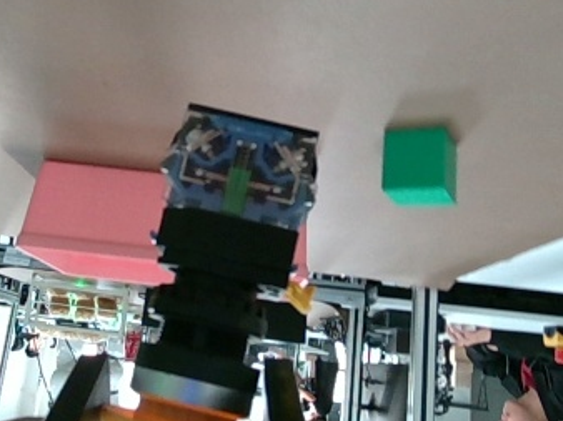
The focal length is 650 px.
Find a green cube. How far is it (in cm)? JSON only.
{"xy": [417, 155], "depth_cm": 50.4}
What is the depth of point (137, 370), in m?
0.14
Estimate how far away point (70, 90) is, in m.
0.52
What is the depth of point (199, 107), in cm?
15.4
